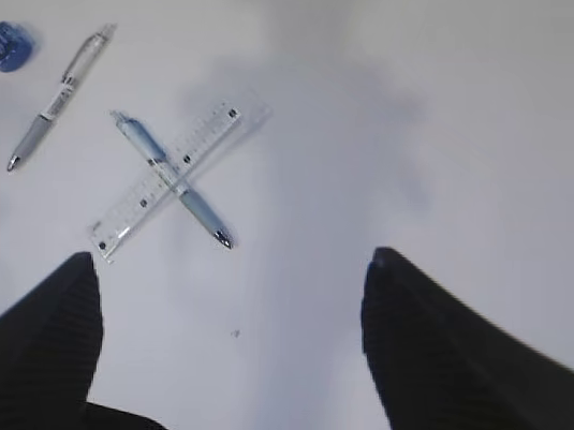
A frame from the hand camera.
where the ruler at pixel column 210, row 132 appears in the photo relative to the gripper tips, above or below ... above
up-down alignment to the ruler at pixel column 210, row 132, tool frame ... 74 mm down
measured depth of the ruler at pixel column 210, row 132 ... 392 mm
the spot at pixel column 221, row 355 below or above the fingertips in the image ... below
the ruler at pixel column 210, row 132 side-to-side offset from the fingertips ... 8 mm left
